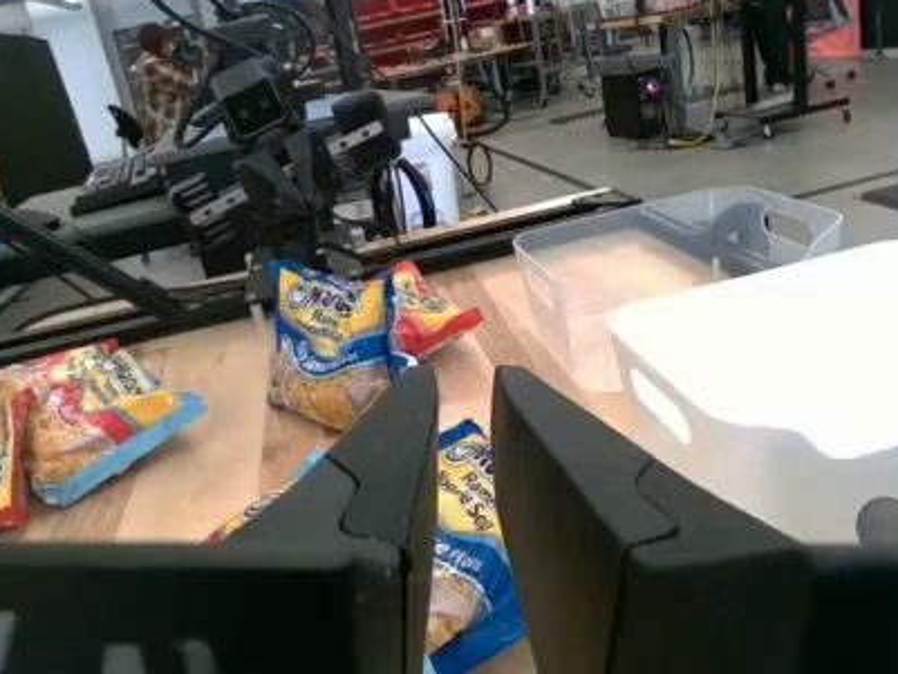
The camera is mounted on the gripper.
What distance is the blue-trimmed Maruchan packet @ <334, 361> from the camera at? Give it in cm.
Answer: about 51.6 centimetres
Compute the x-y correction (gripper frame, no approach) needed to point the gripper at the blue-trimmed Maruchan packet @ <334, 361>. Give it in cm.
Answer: left: 5.4 centimetres; down: 18.3 centimetres
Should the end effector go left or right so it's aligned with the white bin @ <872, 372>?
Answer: right
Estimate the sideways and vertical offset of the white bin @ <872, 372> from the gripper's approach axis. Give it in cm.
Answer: right: 25.9 centimetres; down: 13.8 centimetres
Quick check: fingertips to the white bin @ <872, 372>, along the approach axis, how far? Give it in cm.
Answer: about 26.4 centimetres
